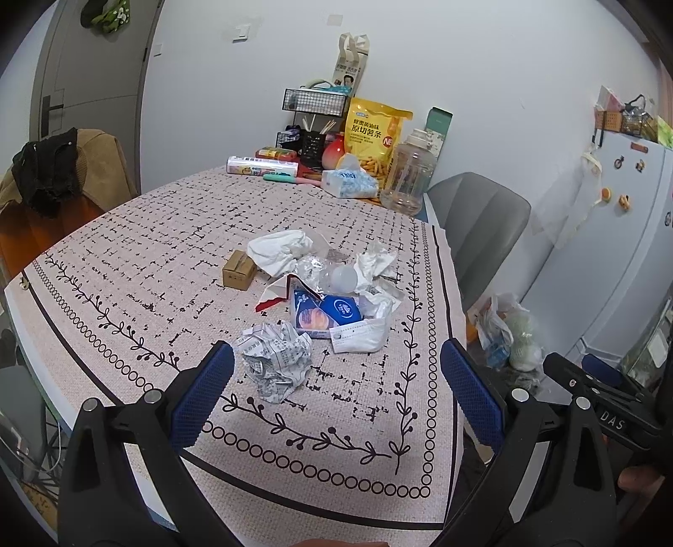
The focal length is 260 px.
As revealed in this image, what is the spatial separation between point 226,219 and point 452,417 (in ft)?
1.502

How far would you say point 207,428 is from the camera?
0.520 ft

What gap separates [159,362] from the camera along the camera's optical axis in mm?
191

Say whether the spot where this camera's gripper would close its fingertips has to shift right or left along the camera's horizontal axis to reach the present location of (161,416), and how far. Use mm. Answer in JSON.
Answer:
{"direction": "left", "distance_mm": 53}

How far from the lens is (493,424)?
0.195 ft

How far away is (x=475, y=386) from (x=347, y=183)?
0.612m

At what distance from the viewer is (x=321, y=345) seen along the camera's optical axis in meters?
0.261

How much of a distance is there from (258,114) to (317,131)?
41.9 centimetres

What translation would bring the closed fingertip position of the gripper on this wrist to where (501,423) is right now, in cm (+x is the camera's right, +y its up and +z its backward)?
(5.1, -1.2, 7.4)

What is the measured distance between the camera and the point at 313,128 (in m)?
0.895

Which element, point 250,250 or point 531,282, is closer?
point 250,250

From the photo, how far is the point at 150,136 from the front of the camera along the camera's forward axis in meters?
1.247

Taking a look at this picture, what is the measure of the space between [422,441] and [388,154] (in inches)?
30.97

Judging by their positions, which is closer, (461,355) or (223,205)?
(461,355)

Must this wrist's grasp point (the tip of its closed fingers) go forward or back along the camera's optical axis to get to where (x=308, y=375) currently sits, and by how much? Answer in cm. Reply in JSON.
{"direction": "forward", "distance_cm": 9.8}

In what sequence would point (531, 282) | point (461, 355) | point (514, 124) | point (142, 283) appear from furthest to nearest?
point (531, 282)
point (514, 124)
point (142, 283)
point (461, 355)

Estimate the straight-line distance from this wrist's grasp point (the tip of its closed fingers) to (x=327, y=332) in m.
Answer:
0.130

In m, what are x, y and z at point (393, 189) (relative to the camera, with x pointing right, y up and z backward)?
(0.151, 0.213, -0.649)

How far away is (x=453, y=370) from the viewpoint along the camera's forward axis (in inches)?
3.86

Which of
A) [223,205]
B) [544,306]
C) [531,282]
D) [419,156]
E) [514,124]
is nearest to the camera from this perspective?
[223,205]

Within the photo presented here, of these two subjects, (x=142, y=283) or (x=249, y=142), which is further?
(x=249, y=142)

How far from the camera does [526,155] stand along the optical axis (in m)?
0.825

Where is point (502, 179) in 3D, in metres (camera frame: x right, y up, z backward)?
(0.735, 0.401, -0.920)

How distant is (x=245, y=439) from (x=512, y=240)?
81.5cm

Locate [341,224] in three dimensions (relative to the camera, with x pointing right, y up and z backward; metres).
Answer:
(0.012, 0.091, -0.517)

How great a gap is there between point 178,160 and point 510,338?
2.004m

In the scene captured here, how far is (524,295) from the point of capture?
45.07 inches
